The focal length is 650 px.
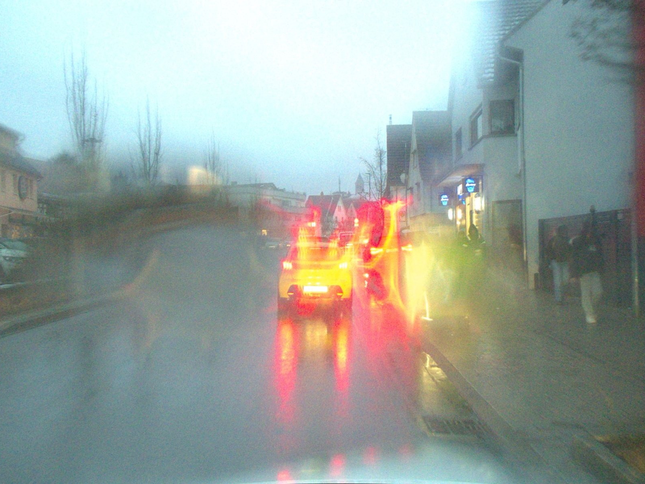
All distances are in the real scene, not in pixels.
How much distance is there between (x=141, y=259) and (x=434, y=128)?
29.4m

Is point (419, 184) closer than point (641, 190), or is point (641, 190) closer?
point (641, 190)

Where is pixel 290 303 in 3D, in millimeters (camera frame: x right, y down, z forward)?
(-678, 1257, 14087)

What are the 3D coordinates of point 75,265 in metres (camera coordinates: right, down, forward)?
(-6.27, 0.57, 16.69)

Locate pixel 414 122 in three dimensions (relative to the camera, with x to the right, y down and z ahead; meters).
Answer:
(6.78, -8.37, 47.61)

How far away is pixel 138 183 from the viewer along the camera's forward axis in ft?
80.4

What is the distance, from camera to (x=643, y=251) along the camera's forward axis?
37.7 feet

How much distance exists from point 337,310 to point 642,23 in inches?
433

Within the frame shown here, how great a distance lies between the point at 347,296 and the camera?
14181 millimetres

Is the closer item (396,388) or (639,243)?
(396,388)

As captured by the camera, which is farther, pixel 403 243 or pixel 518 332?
pixel 403 243

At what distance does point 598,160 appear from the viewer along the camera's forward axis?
1755 centimetres

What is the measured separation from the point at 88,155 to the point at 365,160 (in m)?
15.2

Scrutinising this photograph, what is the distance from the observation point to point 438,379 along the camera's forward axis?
10.6 m

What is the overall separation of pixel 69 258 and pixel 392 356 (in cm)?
1105

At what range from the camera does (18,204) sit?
48.8 metres

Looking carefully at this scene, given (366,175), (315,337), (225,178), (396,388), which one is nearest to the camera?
(396,388)

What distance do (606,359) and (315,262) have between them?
7346 mm

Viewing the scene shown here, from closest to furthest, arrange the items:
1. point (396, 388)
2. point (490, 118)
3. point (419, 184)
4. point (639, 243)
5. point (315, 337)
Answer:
point (396, 388)
point (639, 243)
point (315, 337)
point (490, 118)
point (419, 184)

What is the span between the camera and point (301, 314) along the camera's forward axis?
14021 millimetres

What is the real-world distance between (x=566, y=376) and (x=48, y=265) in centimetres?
1300

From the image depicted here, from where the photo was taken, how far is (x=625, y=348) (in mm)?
8396

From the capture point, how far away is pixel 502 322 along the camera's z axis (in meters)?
11.4
